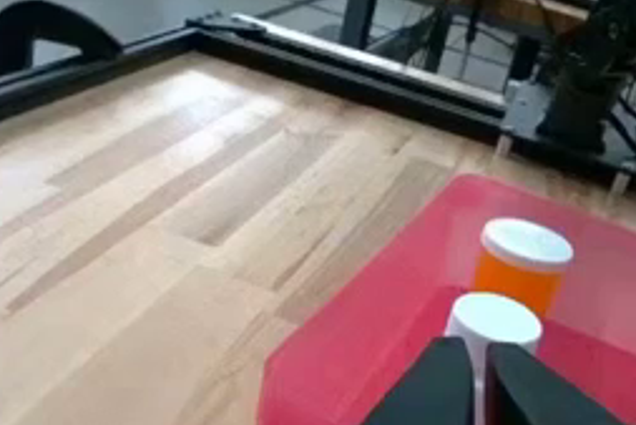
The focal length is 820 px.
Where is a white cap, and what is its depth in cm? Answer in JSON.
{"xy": [524, 245], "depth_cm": 39.1}
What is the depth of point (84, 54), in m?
0.634
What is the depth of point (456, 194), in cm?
44.0
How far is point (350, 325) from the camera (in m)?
0.327
